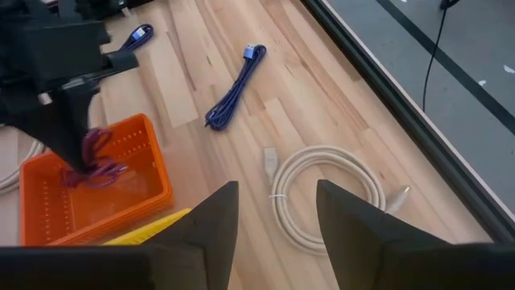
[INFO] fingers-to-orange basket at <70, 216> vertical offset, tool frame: 0.139 metres down
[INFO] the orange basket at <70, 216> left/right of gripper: Left
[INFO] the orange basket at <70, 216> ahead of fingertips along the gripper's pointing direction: 0.176 metres
